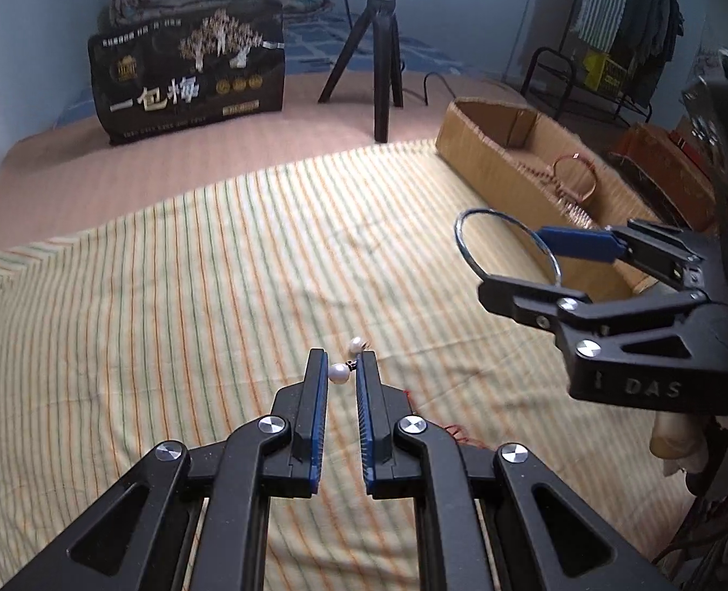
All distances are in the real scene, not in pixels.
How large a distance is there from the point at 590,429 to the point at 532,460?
175 millimetres

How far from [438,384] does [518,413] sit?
5.8 centimetres

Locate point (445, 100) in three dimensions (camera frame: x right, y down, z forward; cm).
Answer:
(13.8, -31.2, 46.0)

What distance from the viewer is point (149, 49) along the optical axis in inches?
9.05

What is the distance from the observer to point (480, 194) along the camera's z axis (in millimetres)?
296

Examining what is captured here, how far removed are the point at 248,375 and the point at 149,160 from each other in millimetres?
269

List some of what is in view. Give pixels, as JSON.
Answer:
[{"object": "small white pearl earring", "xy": [338, 371]}]

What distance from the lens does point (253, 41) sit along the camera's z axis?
11.07 inches

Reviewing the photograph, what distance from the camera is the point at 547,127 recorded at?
34.1 cm

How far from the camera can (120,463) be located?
0.421ft

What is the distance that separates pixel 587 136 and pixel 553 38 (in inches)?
33.98

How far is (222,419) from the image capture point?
159 mm

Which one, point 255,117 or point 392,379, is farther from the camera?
point 255,117

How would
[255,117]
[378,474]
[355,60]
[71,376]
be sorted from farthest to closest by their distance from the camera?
1. [355,60]
2. [255,117]
3. [71,376]
4. [378,474]

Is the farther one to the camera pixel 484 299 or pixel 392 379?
pixel 392 379

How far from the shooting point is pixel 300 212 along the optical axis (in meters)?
0.256

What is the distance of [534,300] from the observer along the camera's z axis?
0.126 m

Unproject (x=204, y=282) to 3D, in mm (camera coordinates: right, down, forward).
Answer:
(-106, -8, 205)
